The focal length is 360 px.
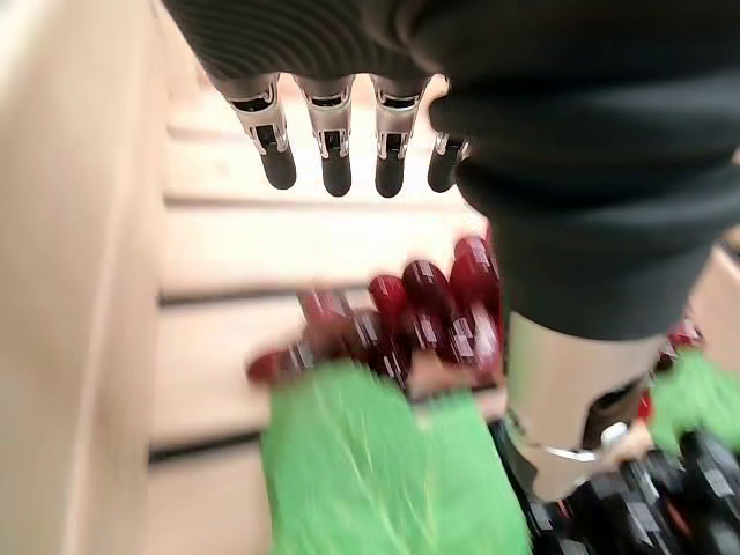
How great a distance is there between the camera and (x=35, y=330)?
0.095 m

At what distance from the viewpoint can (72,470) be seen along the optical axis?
0.106m

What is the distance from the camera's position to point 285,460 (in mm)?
139

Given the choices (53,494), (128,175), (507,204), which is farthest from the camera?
(128,175)

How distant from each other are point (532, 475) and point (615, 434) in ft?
0.084

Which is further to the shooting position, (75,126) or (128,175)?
(128,175)

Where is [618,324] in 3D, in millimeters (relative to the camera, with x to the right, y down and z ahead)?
(42, 5, 63)

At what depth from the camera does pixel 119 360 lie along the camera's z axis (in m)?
0.151

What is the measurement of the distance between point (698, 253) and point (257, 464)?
0.619ft

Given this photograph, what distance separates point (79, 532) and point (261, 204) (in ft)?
0.763

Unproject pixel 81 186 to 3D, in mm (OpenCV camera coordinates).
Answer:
(-108, -40, 132)

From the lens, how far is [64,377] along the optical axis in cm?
10.7

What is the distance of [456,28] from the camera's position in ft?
0.165

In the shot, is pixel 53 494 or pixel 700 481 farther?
pixel 700 481

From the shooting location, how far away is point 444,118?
0.064m

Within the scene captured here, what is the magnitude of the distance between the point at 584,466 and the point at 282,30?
11.8 cm

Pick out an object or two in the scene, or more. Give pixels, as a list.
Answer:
- green leaf (382, 464)
- red grapes (429, 312)

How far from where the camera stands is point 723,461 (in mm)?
150
